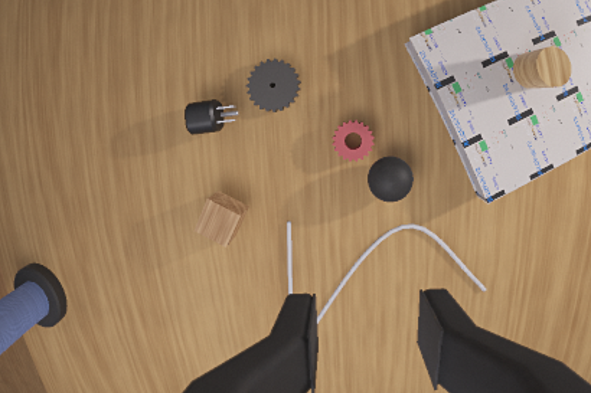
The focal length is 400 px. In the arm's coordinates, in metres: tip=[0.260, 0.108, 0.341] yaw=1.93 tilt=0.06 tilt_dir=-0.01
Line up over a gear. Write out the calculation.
Gear: pixel (361, 147)
Going straight down, the gripper lands at: (353, 183)
Offset right in the picture ~ 0.007 m
Offset up in the picture ~ 0.037 m
Picture right, in the arm's axes = (cos(yaw), sin(yaw)) = (cos(1.93), sin(1.93)) = (-0.352, 0.936)
Picture up, in the arm's axes = (-sin(yaw), cos(yaw)) = (-0.936, -0.352)
Move = offset right * picture right + offset up * picture up = 0.007 * (-0.352, 0.936) + 0.037 * (-0.936, -0.352) = (-0.037, -0.006) m
Target = tip + move = (0.260, 0.108) + (-0.037, -0.006) = (0.223, 0.102) m
Distance to move = sqrt((-0.037)**2 + (-0.006)**2) = 0.037 m
Lined up before the move (within 0.02 m)? 0.037 >= 0.02, so no
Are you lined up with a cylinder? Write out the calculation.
Cylinder: pixel (542, 68)
Going straight down, the gripper lands at: (353, 183)
Offset right in the picture ~ 0.154 m
Offset up in the picture ~ 0.110 m
Picture right, in the arm's axes = (cos(yaw), sin(yaw)) = (cos(1.93), sin(1.93)) = (-0.352, 0.936)
Picture up, in the arm's axes = (-sin(yaw), cos(yaw)) = (-0.936, -0.352)
Move = offset right * picture right + offset up * picture up = 0.154 * (-0.352, 0.936) + 0.110 * (-0.936, -0.352) = (-0.157, 0.105) m
Target = tip + move = (0.260, 0.108) + (-0.157, 0.105) = (0.103, 0.213) m
Distance to move = sqrt((-0.157)**2 + 0.105**2) = 0.189 m
Lined up (within 0.02 m)? 0.189 >= 0.02, so no
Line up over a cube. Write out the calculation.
Cube: pixel (221, 218)
Going straight down, the gripper lands at: (353, 183)
Offset right in the picture ~ -0.126 m
Offset up in the picture ~ -0.022 m
Picture right, in the arm's axes = (cos(yaw), sin(yaw)) = (cos(1.93), sin(1.93)) = (-0.352, 0.936)
Picture up, in the arm's axes = (-sin(yaw), cos(yaw)) = (-0.936, -0.352)
Move = offset right * picture right + offset up * picture up = -0.126 * (-0.352, 0.936) + (-0.022) * (-0.936, -0.352) = (0.065, -0.110) m
Target = tip + move = (0.260, 0.108) + (0.065, -0.110) = (0.325, -0.002) m
Distance to move = sqrt(0.065**2 + (-0.110)**2) = 0.128 m
Lined up before the move (within 0.02 m)? 0.128 >= 0.02, so no
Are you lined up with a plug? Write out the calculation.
Plug: pixel (206, 117)
Going straight down, the gripper lands at: (353, 183)
Offset right in the picture ~ -0.131 m
Offset up in the picture ~ 0.073 m
Picture right, in the arm's axes = (cos(yaw), sin(yaw)) = (cos(1.93), sin(1.93)) = (-0.352, 0.936)
Picture up, in the arm's axes = (-sin(yaw), cos(yaw)) = (-0.936, -0.352)
Move = offset right * picture right + offset up * picture up = -0.131 * (-0.352, 0.936) + 0.073 * (-0.936, -0.352) = (-0.022, -0.148) m
Target = tip + move = (0.260, 0.108) + (-0.022, -0.148) = (0.238, -0.040) m
Distance to move = sqrt((-0.022)**2 + (-0.148)**2) = 0.150 m
Lined up (within 0.02 m)? 0.150 >= 0.02, so no
